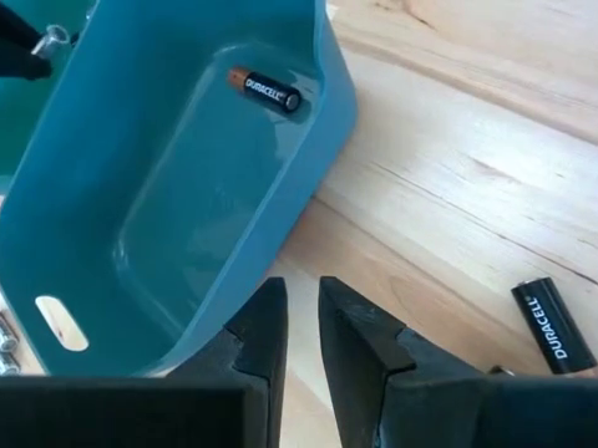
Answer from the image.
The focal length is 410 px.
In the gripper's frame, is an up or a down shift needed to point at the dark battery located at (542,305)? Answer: Shift down.
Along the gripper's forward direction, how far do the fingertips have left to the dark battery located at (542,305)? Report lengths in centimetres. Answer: 2.9 centimetres from the fingertips.
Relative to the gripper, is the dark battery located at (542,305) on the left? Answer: No
